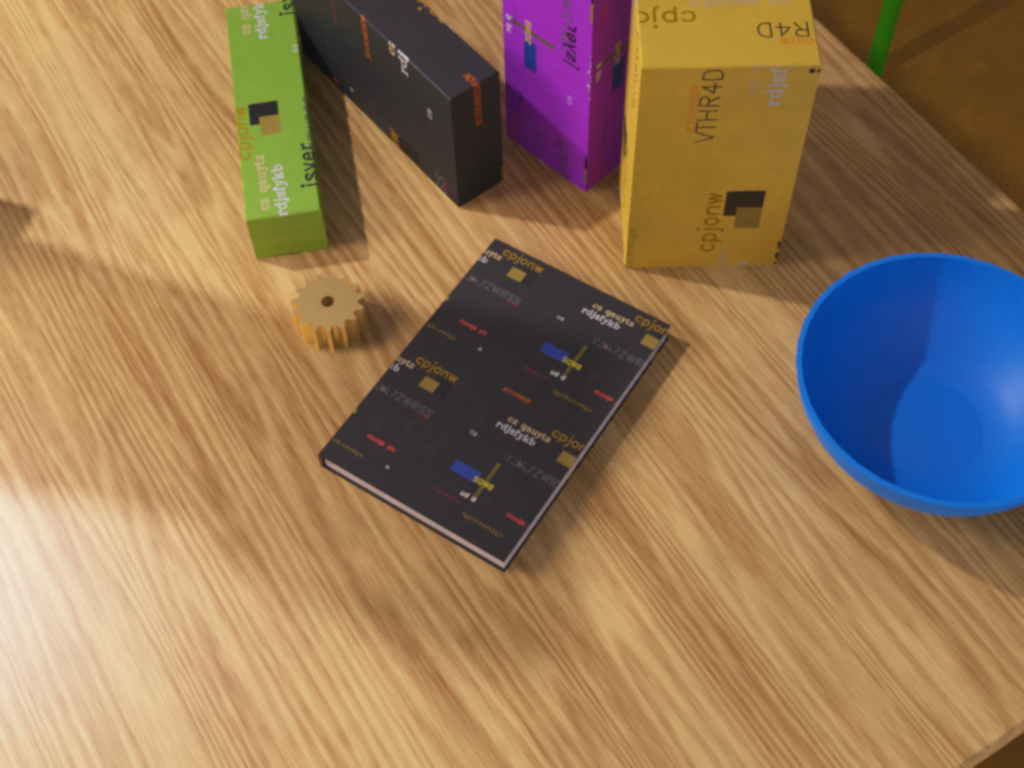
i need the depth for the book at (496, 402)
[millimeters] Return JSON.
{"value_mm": 767}
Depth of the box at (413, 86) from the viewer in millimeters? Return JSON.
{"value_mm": 812}
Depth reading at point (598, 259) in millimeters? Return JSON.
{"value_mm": 837}
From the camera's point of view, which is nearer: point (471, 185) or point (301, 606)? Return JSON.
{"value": "point (301, 606)"}
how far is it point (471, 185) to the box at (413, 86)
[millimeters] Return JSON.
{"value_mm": 73}
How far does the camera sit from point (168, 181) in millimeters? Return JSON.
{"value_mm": 877}
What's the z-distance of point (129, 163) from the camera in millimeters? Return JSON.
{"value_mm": 886}
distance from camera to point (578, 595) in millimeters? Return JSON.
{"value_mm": 719}
